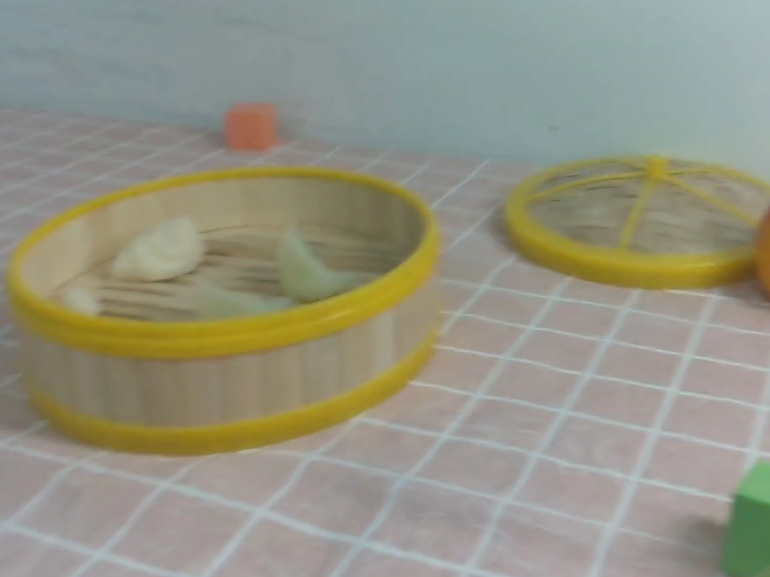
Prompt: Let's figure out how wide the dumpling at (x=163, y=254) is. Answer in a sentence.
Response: A gripper closing on the dumpling at (x=163, y=254) needs an opening of about 2.1 in.

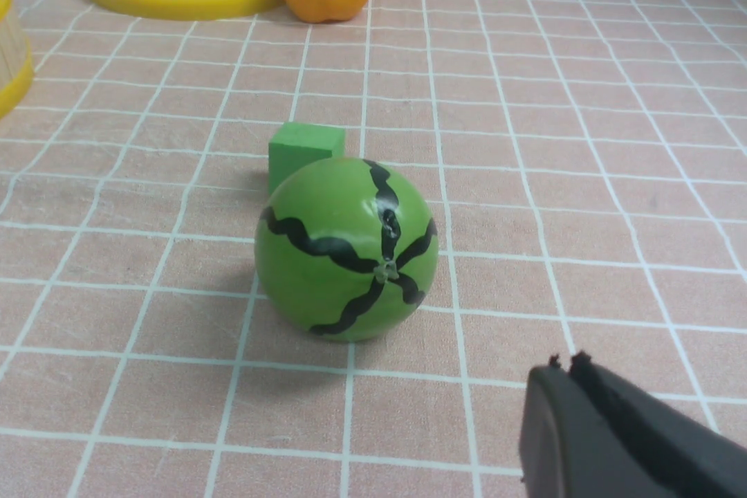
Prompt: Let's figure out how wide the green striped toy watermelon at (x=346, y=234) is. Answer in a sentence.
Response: A gripper closing on the green striped toy watermelon at (x=346, y=234) needs an opening of about 2.5 in.

